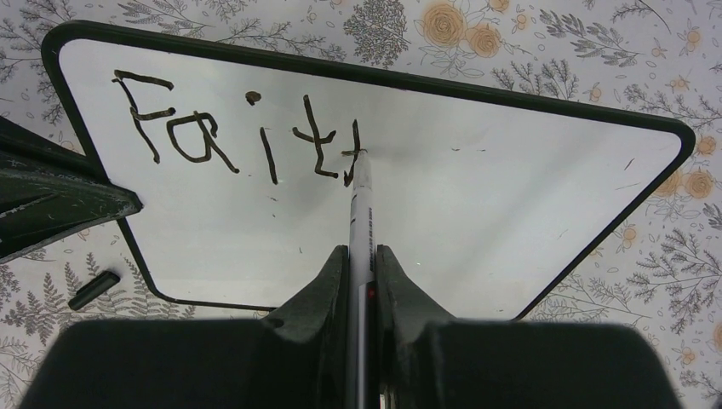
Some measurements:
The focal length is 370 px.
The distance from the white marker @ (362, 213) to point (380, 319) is 62 millimeters.
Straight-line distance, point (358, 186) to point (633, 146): 138 millimeters.
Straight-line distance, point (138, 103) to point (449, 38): 269 millimeters.
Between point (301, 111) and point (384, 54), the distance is 191 millimeters.
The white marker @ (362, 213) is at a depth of 148 millimeters.
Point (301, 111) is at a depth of 167 millimeters.
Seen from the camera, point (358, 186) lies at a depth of 163 millimeters.
